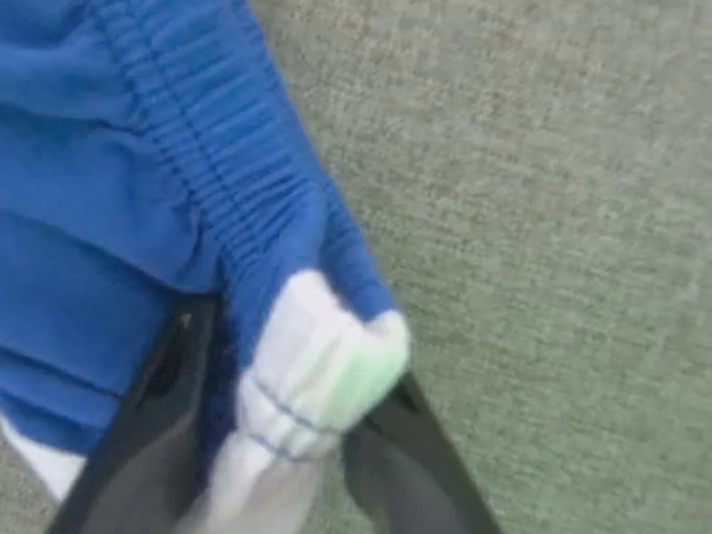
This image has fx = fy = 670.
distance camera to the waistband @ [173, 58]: 9 cm
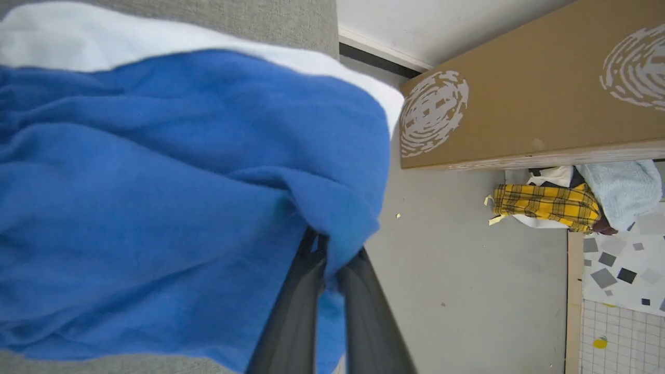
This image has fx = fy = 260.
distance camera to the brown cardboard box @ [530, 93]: 45 cm
